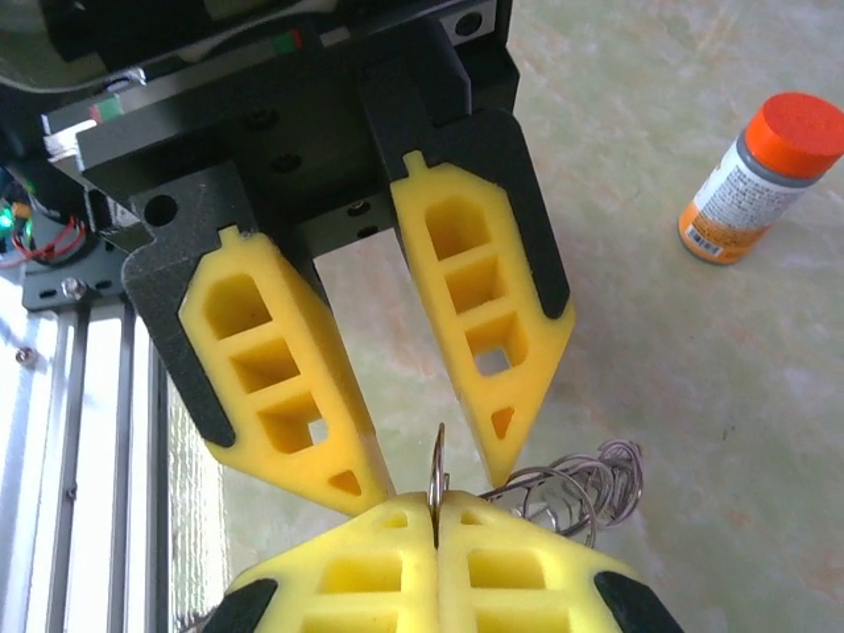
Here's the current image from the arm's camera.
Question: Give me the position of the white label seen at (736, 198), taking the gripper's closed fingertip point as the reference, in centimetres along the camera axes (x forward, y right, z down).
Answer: (22.7, 19.4, -11.1)

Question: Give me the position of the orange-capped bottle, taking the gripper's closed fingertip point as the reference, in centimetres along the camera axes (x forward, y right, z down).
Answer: (18.7, 20.1, -13.3)

